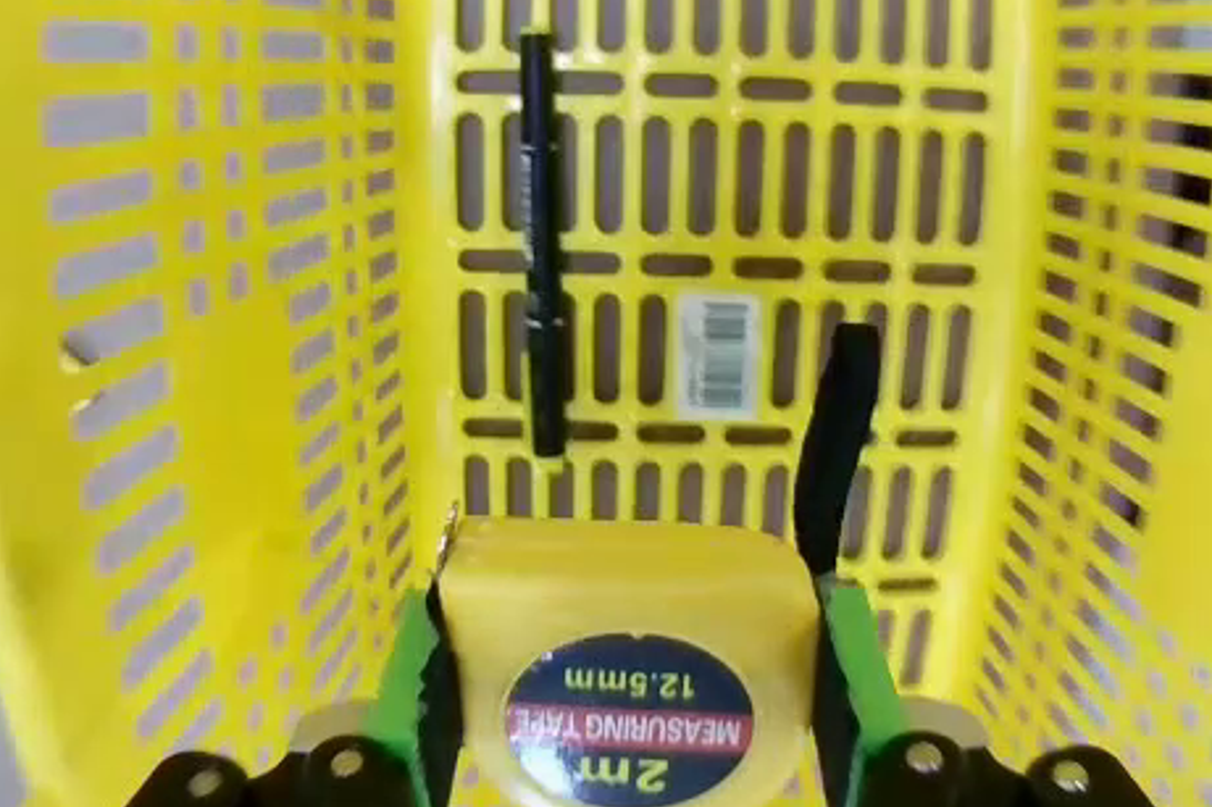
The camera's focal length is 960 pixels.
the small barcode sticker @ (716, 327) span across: 2.4 cm
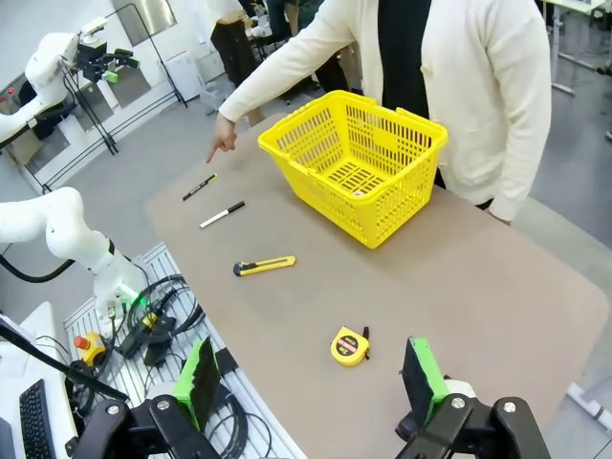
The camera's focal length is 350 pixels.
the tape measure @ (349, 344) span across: 6.4 cm
